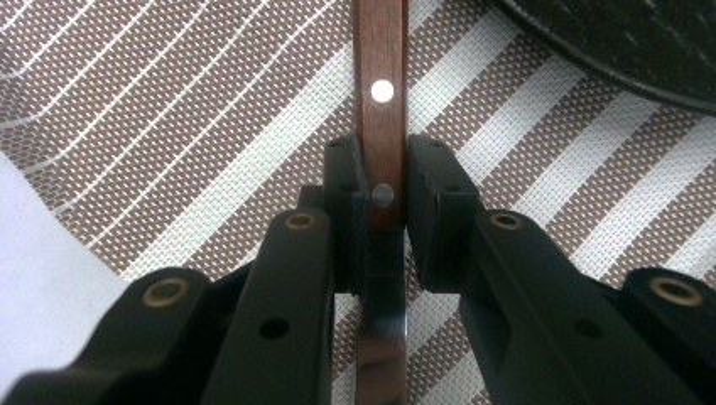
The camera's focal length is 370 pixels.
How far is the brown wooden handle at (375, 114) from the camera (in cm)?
9.7
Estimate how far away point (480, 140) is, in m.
0.11
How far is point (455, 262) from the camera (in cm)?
8.1
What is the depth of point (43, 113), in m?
0.11
